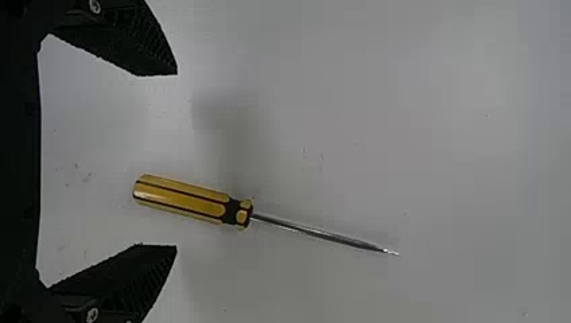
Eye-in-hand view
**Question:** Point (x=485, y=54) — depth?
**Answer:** 214 mm

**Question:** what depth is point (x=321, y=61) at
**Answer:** 215 mm

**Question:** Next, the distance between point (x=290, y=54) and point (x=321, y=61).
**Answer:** 23 mm

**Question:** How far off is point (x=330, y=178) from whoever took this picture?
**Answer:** 207 mm

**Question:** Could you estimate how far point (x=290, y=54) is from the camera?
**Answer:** 215 mm

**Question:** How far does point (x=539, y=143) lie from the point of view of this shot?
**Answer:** 208 mm

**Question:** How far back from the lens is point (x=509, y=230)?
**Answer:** 203 mm

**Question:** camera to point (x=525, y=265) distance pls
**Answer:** 200 mm

